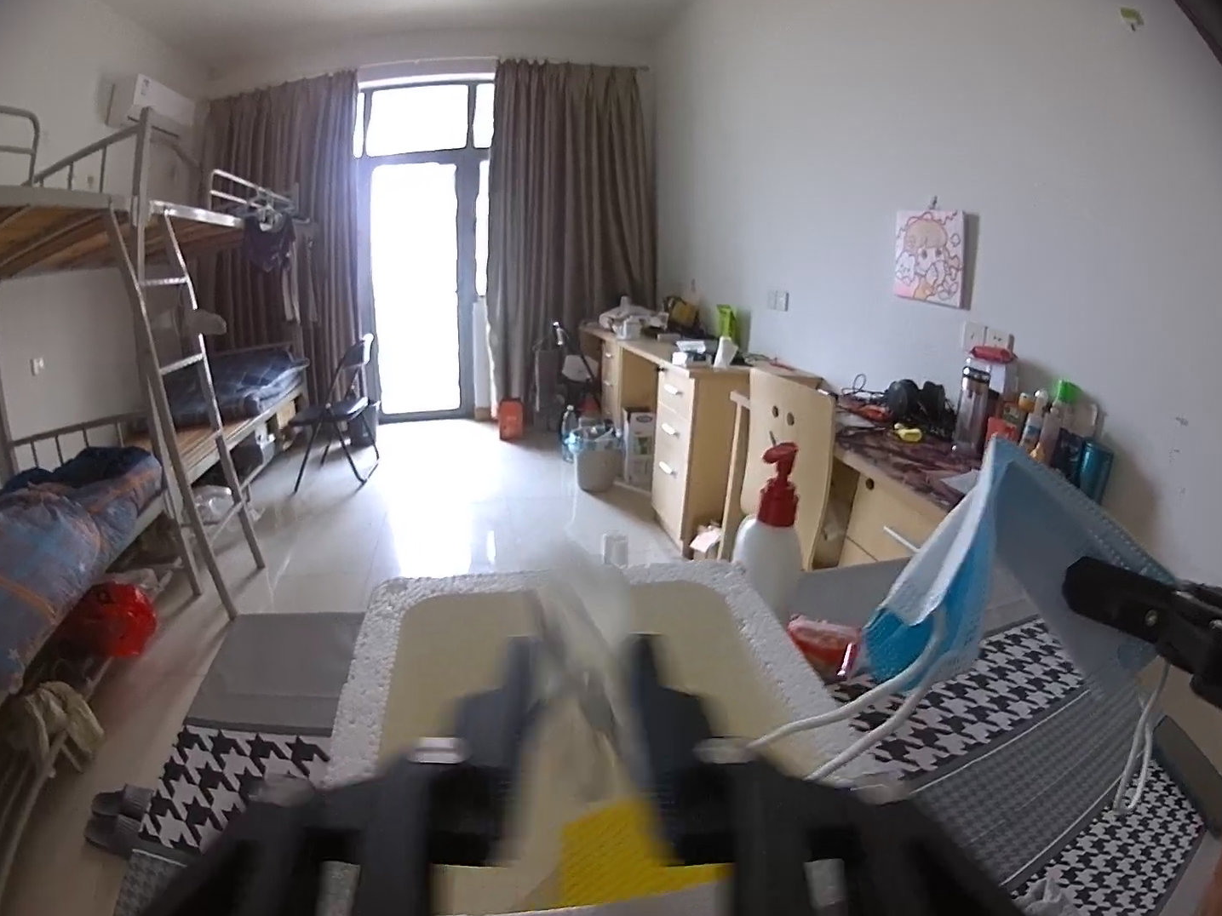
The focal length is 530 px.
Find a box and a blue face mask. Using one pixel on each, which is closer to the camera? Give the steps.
Box: pixel (639, 424), depth ≈ 252.6 cm
Blue face mask: pixel (1023, 516), depth ≈ 12.5 cm
Depths: 12.5 < 252.6
Closer to the camera: blue face mask
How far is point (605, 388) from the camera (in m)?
2.92
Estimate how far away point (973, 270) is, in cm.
103.6
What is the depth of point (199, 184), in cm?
245.3
